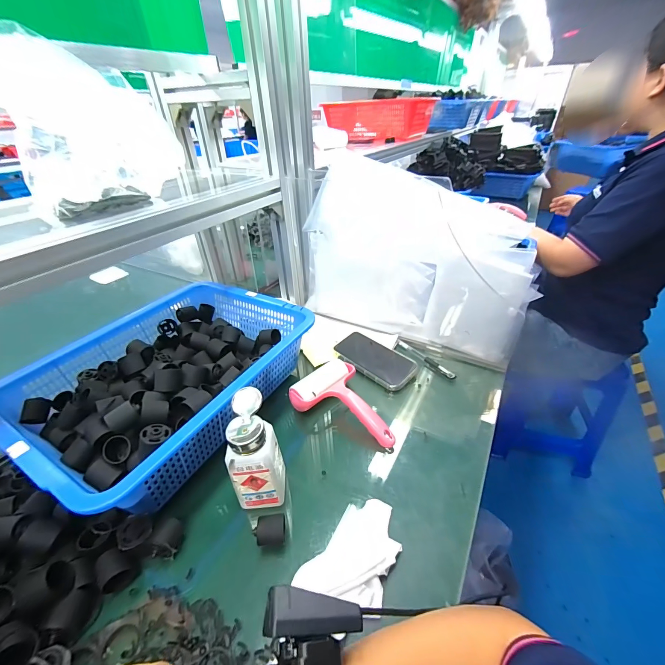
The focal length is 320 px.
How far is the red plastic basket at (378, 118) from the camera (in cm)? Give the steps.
Opposite edges: (321, 109), (437, 102)
Physical size ≈ 43.4 cm
Apparent size = sqrt((437 - 321)^2 + (109 - 102)^2) = 116 px
Depth = focal length * physical size / apparent size = 320 * 43.4 / 116 = 119.7 cm
